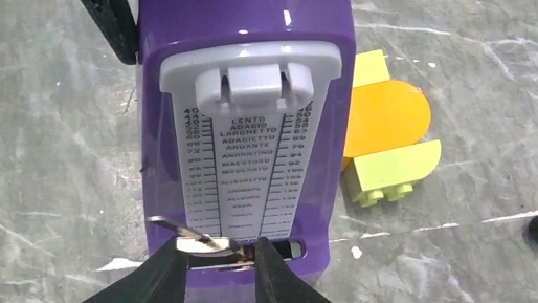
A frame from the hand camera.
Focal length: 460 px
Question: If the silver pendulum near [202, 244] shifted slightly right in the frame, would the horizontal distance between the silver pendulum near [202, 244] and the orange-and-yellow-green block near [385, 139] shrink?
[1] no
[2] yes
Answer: [2]

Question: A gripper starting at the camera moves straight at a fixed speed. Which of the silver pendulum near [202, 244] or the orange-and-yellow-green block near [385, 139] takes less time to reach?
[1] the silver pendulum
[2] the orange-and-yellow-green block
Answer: [1]

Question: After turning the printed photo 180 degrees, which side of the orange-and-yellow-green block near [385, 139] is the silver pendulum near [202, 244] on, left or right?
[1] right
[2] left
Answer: [1]

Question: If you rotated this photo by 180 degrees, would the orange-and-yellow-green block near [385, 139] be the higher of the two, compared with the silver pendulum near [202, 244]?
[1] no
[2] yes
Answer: [1]

